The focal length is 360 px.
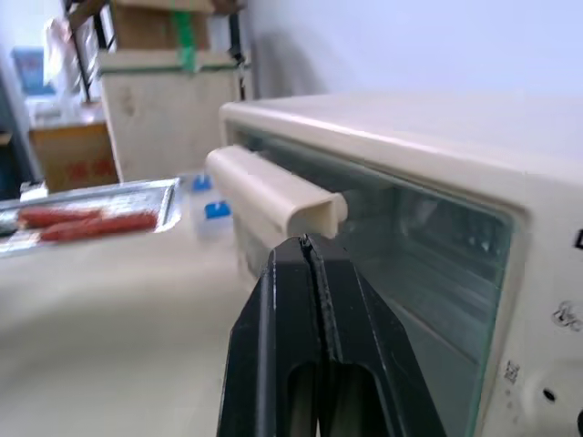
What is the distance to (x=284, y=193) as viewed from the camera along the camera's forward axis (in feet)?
0.530

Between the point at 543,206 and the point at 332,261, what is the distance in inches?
2.61

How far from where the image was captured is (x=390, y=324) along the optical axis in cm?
6.3

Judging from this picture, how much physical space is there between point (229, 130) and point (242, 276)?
0.160 m

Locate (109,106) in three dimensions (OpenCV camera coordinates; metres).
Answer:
(-0.400, -0.253, 0.807)

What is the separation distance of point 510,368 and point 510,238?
48 mm

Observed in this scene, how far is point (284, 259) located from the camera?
0.079m

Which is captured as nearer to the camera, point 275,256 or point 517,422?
point 275,256

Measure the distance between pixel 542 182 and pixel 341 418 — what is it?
0.083 meters

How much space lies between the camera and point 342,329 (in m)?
0.062

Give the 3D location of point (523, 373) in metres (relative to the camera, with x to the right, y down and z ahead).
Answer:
(0.079, 0.052, 0.119)

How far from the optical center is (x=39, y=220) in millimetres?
550

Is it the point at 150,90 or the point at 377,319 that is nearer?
the point at 377,319

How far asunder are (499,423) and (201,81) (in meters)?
0.903

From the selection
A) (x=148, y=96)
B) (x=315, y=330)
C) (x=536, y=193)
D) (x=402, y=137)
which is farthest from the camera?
(x=148, y=96)

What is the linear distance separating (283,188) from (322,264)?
9.6 centimetres

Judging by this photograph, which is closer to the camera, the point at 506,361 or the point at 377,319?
the point at 377,319

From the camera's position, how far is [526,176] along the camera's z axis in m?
0.098

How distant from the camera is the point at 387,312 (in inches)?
2.57

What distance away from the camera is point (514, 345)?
120 mm

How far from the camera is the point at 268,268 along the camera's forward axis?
0.079 metres

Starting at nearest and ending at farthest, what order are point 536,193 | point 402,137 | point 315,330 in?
point 315,330, point 536,193, point 402,137

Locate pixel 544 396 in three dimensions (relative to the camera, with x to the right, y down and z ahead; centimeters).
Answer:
(8.2, 5.7, 11.3)
